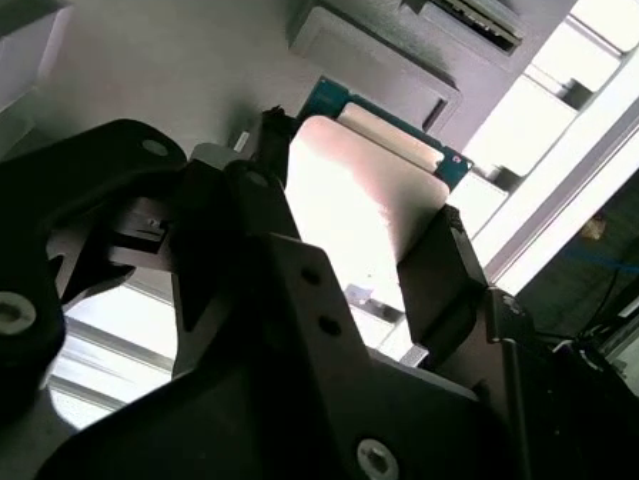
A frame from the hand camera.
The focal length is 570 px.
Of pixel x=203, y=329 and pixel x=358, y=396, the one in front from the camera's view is pixel x=358, y=396.
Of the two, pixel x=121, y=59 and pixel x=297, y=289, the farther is pixel x=121, y=59.
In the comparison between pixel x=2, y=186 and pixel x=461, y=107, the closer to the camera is pixel x=2, y=186.
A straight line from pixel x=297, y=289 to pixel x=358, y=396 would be 1.9 cm long.
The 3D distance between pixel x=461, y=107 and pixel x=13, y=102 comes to 14.9 cm.
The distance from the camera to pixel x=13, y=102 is 17.6 cm.
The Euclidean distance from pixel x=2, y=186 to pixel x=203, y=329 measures 3.9 cm.
